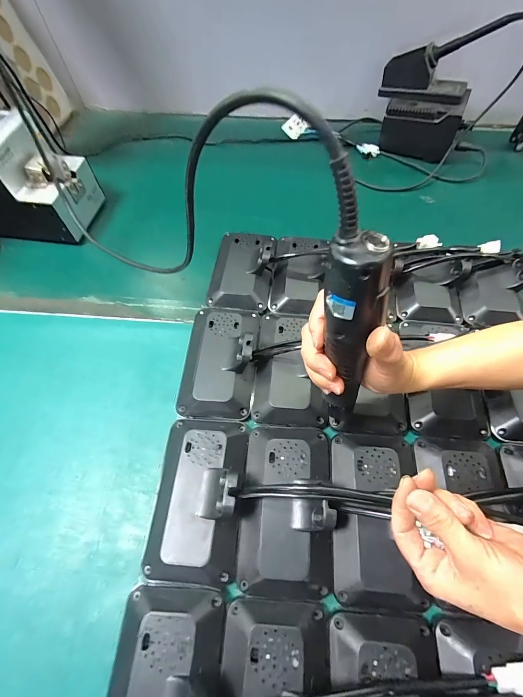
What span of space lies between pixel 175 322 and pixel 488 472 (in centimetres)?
42.7

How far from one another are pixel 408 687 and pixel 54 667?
1.005 ft

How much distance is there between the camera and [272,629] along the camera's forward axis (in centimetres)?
26.9

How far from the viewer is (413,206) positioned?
1.963ft

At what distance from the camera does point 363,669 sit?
251 millimetres

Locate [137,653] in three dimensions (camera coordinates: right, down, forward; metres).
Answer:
(-0.105, 0.259, 0.266)

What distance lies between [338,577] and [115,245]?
0.62 metres

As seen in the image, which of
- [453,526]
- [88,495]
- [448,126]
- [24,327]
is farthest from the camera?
[448,126]

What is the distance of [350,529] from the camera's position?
12.10 inches

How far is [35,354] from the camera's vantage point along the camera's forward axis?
0.43 metres

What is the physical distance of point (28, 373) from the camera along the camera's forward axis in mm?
420

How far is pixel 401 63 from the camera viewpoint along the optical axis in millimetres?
605

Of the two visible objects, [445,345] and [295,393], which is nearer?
[445,345]

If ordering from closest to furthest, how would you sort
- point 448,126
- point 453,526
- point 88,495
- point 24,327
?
1. point 453,526
2. point 88,495
3. point 24,327
4. point 448,126

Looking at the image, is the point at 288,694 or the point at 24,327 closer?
the point at 288,694

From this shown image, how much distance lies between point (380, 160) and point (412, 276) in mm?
346

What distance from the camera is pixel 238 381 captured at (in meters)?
0.40

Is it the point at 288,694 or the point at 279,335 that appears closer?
the point at 288,694

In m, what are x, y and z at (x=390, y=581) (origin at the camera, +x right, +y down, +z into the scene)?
(0.120, 0.216, 0.282)

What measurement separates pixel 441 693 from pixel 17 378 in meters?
0.54

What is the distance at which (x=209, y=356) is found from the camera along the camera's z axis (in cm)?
40.5

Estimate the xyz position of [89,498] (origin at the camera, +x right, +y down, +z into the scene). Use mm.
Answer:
(-189, 167, 352)

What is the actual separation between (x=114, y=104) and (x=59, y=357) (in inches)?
27.07
